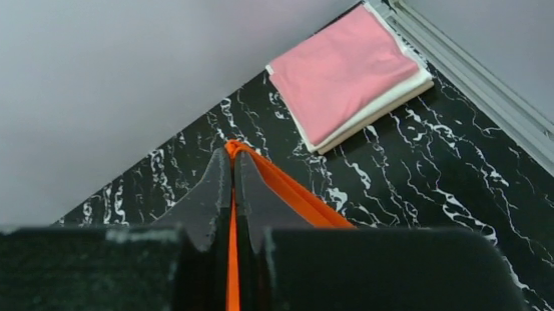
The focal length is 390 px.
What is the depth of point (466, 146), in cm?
58.2
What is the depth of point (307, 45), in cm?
77.7
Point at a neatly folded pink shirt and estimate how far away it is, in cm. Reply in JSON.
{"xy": [344, 69], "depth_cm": 69.7}
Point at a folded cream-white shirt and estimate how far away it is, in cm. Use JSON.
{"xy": [401, 96], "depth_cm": 64.4}
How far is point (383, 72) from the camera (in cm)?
64.8
